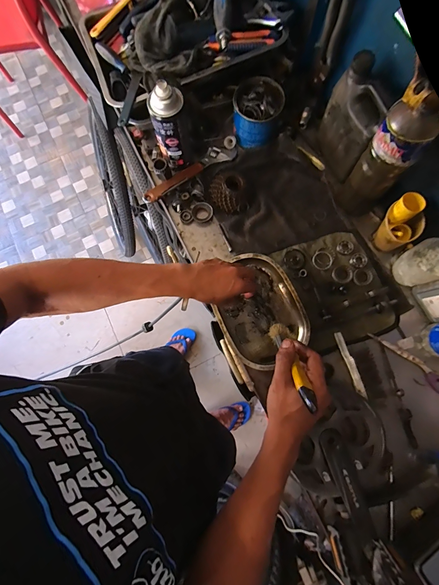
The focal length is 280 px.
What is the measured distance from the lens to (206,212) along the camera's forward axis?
0.622 m

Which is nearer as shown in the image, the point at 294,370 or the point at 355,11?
the point at 294,370

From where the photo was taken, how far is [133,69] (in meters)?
0.577

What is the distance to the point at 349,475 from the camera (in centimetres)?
46.3

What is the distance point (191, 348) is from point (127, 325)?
0.363 metres

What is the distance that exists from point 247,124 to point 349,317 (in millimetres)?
448

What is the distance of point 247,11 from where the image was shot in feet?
1.882

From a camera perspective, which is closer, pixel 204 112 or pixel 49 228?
pixel 204 112

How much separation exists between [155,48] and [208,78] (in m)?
0.115

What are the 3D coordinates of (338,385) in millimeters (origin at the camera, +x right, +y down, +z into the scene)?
(214, 166, 510)

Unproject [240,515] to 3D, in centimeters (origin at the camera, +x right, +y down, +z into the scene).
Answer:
(2.6, 27.7, 35.3)

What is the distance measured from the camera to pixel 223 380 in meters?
1.356

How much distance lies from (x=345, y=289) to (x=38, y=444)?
1.769 ft

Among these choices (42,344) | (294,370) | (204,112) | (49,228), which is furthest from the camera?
(49,228)

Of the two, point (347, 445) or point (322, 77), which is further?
point (322, 77)

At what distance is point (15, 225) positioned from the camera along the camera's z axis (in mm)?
1546

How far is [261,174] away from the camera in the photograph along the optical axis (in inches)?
24.99

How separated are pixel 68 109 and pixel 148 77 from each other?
1.605 m

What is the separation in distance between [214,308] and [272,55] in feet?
1.875

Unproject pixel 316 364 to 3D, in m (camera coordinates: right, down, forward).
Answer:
(0.138, 0.103, 0.404)

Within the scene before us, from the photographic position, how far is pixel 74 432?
23.9cm

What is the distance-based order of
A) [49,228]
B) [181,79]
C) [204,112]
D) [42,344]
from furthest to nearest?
[49,228], [42,344], [204,112], [181,79]

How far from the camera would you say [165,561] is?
227 mm
